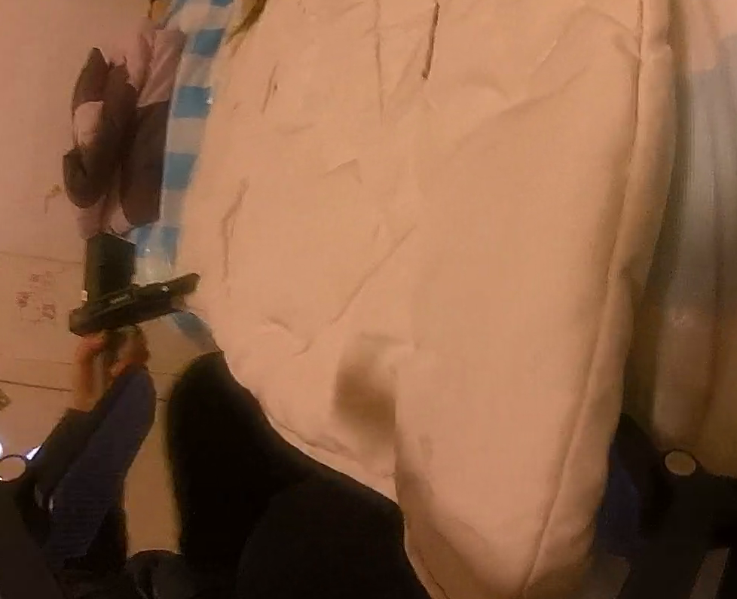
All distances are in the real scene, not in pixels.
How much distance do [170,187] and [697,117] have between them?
677mm

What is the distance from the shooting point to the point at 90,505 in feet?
0.236

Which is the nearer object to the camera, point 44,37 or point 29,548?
point 29,548

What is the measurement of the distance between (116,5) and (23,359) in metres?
0.865

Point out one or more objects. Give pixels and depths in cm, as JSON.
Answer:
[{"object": "purple garment", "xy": [115, 129], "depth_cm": 60.7}]

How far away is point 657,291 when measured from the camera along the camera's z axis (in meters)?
0.092

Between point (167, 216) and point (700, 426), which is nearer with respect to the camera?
point (700, 426)

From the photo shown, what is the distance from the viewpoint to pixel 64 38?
2.517 feet

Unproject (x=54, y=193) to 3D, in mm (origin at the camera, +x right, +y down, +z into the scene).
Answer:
(-695, -216, 839)

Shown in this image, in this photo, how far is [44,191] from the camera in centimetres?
82.7

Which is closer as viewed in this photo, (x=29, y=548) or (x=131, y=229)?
(x=29, y=548)

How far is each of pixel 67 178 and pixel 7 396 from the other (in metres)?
0.639

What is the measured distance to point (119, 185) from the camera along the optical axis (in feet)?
2.137

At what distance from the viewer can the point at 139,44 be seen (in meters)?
0.599

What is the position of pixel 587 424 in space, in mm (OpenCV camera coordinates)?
(40, 24, 77)

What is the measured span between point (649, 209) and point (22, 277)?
112.3 cm

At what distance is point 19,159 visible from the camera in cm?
78.3

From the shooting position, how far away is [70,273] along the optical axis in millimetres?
891
